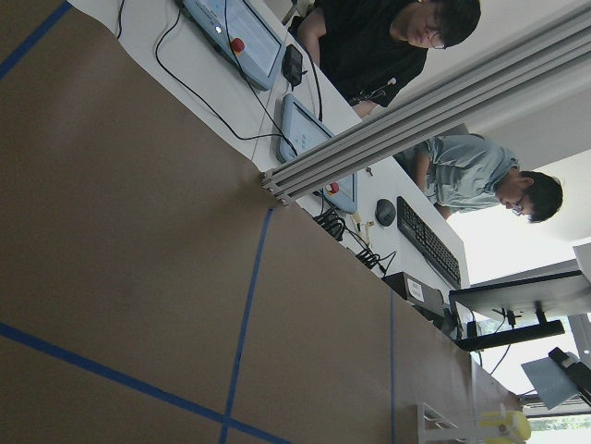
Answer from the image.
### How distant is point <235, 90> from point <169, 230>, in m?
0.503 m

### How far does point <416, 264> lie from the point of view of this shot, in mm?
1409 mm

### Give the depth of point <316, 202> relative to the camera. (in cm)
105.5 cm

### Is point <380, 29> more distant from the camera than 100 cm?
yes

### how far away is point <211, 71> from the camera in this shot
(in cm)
91.4 cm

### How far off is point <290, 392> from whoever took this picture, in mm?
629 mm

